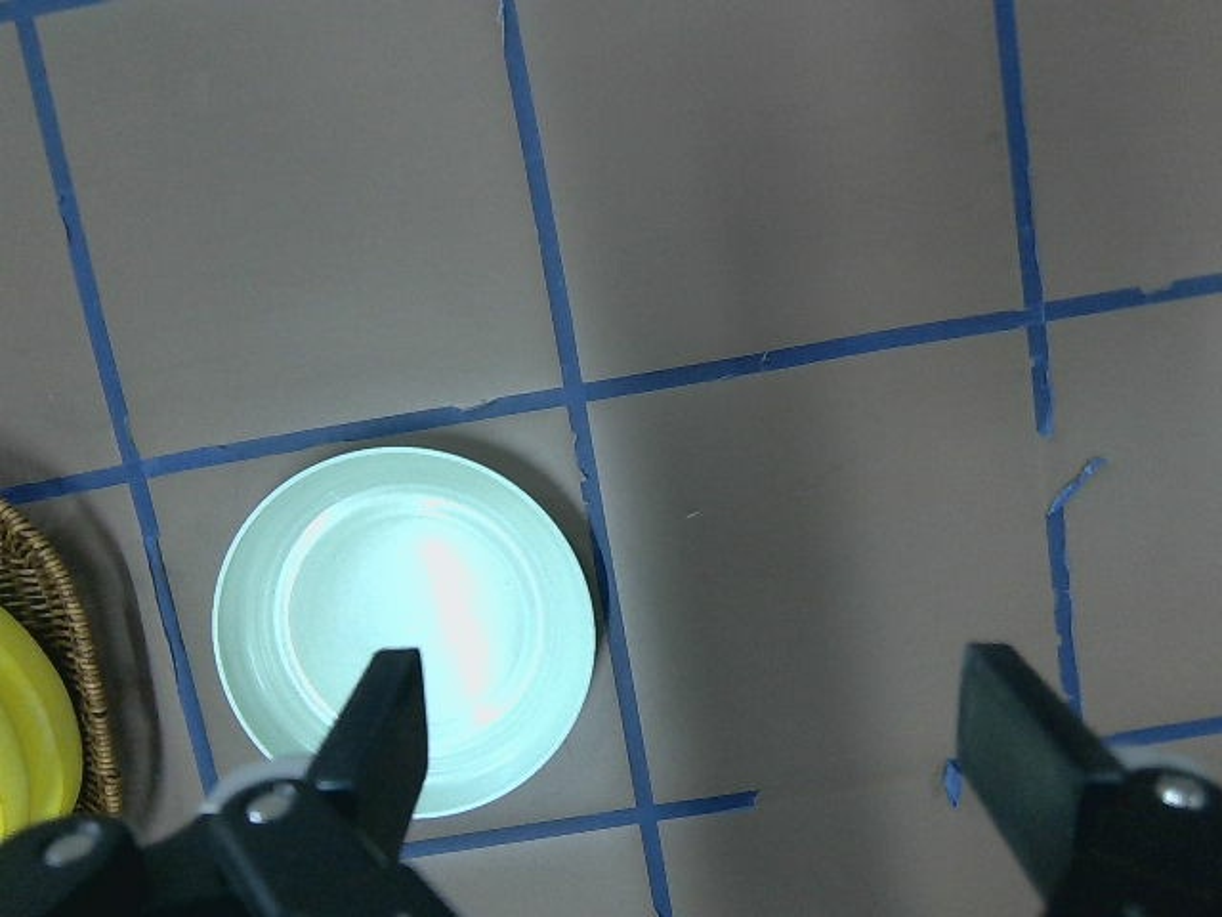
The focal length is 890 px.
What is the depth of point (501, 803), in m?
0.500
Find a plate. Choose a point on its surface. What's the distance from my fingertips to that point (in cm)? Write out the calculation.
Where the fingertips would meet: pixel (690, 671), depth ≈ 15.9 cm
Plate: pixel (403, 627), depth ≈ 48.0 cm
Forward = object depth - fingertip depth = 48.0 - 15.9 = 32.1 cm
Right of the fingertips ≈ -13.1 cm
Down from the fingertips ≈ 5.4 cm
Straight-line distance = √(forward² + right² + down²) = √(32.1² + (-13.1)² + 5.4²) = 35.1 cm
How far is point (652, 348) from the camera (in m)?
0.460
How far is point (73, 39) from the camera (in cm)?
43.9
